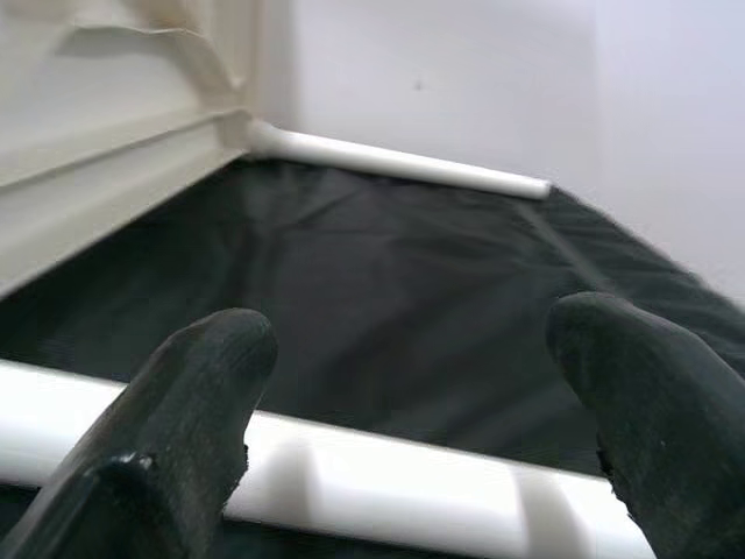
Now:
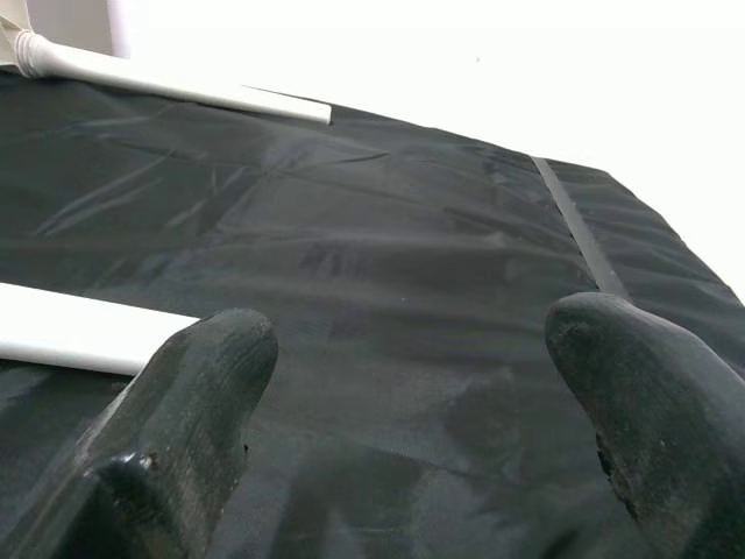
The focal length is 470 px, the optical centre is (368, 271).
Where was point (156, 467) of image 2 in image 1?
on the gripper
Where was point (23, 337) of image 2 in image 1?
hidden
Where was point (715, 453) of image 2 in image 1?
on the gripper
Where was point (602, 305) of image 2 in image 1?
on the gripper
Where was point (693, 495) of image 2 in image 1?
on the gripper
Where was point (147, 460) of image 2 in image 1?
on the gripper
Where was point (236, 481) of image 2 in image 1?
on the gripper
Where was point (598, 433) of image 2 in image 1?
on the gripper
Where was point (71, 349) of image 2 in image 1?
hidden
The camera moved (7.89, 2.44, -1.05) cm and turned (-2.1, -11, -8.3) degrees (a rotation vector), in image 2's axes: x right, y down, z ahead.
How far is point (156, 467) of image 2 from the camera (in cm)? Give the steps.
Same point in image 1: it moves with the camera, so can't triangulate
Depth: about 5.6 cm
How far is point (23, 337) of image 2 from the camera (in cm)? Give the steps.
Same point in image 1: hidden, so can't triangulate
Depth: about 16.5 cm
